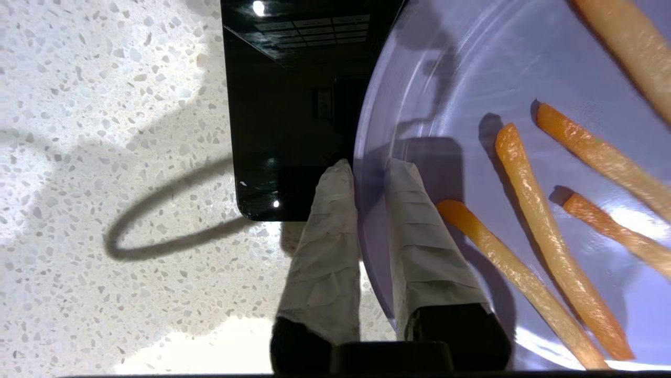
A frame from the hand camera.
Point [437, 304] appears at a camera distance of 76 mm.
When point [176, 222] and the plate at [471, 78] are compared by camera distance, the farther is point [176, 222].
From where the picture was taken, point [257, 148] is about 142 mm away.
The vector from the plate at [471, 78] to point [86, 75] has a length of 152 mm.
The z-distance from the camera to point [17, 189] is 148 mm.
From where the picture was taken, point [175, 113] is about 139 mm away.
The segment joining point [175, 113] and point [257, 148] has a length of 36 mm.
